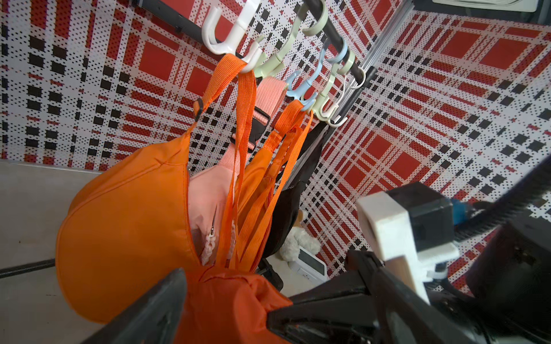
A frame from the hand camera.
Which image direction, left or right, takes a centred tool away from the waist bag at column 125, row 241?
right

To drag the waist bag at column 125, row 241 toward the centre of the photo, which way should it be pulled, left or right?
right

